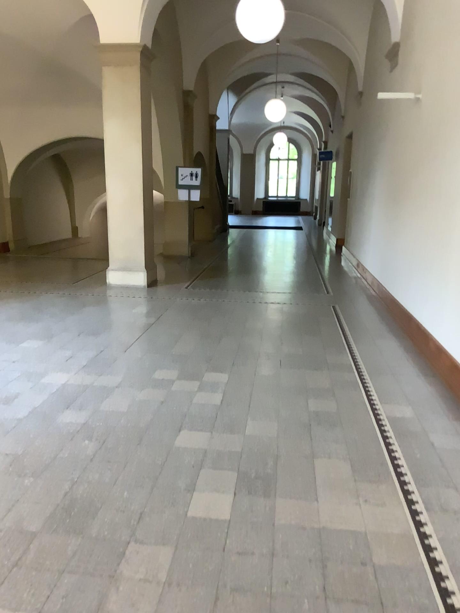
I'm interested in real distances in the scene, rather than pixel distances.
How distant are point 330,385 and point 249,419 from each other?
909mm

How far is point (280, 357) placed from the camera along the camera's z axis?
15.0 feet

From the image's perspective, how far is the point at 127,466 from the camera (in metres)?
2.71

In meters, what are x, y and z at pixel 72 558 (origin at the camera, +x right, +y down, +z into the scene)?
(-0.63, 1.03, 2.04)

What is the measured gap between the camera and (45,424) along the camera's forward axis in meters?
3.18

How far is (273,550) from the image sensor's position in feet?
6.94

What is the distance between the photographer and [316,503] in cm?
245

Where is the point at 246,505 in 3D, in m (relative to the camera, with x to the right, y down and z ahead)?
(0.08, 0.98, 2.42)

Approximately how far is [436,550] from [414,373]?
226cm

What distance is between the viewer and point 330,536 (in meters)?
2.21

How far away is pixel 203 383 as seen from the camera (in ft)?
12.8

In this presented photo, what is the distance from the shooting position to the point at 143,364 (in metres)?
4.27

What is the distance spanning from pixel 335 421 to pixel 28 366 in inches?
98.3

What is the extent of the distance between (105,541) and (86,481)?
1.59 feet

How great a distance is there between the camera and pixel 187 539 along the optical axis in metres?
2.17

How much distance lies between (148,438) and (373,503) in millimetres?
1313

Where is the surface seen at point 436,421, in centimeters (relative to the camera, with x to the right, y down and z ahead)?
(137, 80, 337)

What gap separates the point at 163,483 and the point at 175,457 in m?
0.26
